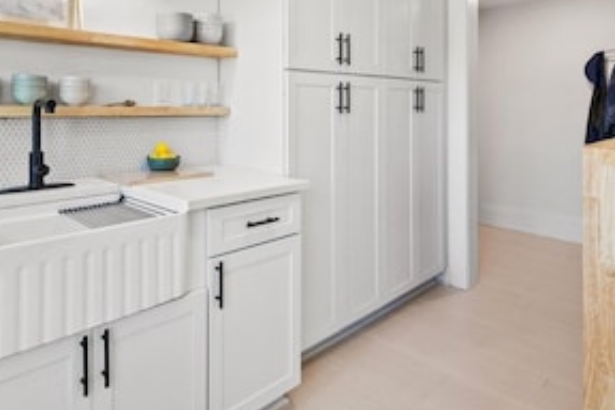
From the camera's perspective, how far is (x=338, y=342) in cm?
259

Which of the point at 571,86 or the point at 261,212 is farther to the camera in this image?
the point at 571,86

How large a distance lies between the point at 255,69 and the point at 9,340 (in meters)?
1.49

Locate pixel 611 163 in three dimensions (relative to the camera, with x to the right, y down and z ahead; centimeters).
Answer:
(71, -13, 117)

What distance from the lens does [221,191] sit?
161 cm

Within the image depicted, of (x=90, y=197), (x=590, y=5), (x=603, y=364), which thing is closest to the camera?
(x=603, y=364)

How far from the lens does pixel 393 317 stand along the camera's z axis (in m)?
2.93

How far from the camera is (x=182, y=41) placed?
1868 millimetres

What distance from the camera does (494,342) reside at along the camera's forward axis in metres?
2.70

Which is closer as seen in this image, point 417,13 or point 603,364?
point 603,364

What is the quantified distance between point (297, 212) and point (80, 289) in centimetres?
94

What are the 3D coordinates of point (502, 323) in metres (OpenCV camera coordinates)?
(1.05, 0.60, 2.91)

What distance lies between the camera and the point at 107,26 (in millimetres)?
1704

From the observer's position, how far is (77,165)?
5.76 feet

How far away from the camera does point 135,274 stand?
1299mm

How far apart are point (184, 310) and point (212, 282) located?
0.13 m

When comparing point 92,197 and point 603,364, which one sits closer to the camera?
point 603,364

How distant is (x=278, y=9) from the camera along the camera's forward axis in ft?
6.16

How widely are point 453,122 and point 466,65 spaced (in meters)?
0.40

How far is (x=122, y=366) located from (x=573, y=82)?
450cm

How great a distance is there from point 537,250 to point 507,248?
23 cm

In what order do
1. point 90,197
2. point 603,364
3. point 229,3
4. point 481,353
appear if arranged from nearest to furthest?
1. point 603,364
2. point 90,197
3. point 229,3
4. point 481,353

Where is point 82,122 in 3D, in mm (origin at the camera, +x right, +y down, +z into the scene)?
(-1014, -367, 1722)
